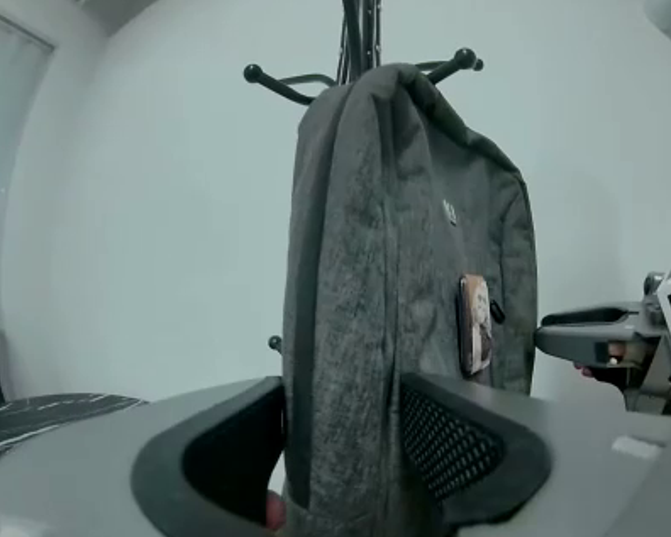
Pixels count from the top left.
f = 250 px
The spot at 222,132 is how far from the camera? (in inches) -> Approx. 24.6 inches
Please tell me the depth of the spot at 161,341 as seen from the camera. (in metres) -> Approx. 0.652 metres
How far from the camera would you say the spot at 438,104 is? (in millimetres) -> Approx. 149 millimetres
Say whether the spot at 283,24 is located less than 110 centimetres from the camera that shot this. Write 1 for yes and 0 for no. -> 1
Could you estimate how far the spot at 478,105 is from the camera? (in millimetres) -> Approx. 455 millimetres
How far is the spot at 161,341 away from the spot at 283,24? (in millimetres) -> Approx. 1030 millimetres
